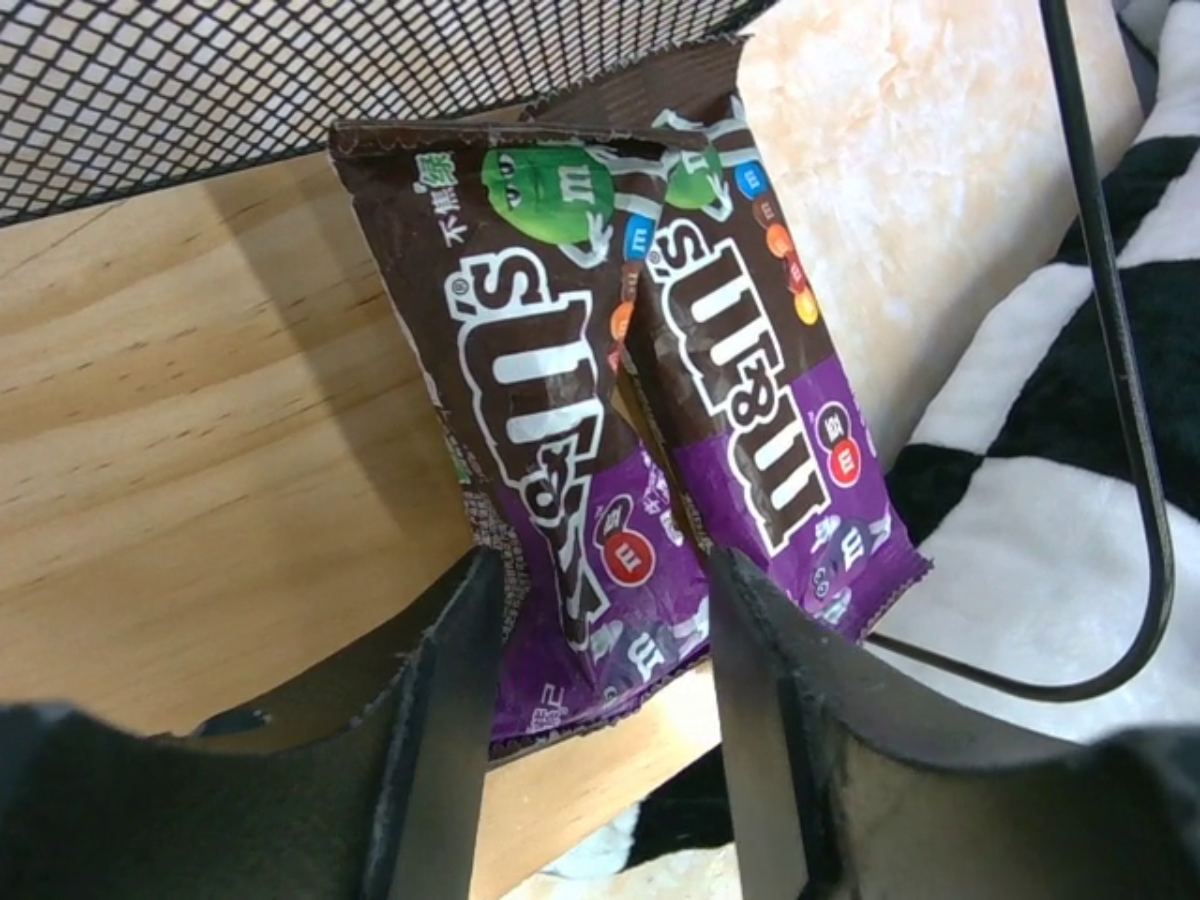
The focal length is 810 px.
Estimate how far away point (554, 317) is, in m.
0.12
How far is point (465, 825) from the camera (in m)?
0.10
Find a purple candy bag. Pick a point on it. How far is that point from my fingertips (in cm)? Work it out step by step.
Where the fingertips would meet: at (604, 556), depth: about 14.9 cm
Purple candy bag: at (505, 210), depth: about 12.3 cm
Forward = object depth - fingertip depth = 12.3 - 14.9 = -2.6 cm
Right of the fingertips: about -1.5 cm
Down from the fingertips: about -5.6 cm
Straight-line distance = sqrt(forward^2 + right^2 + down^2) = sqrt((-2.6)^2 + (-1.5)^2 + (-5.6)^2) = 6.4 cm
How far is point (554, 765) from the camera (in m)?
0.17
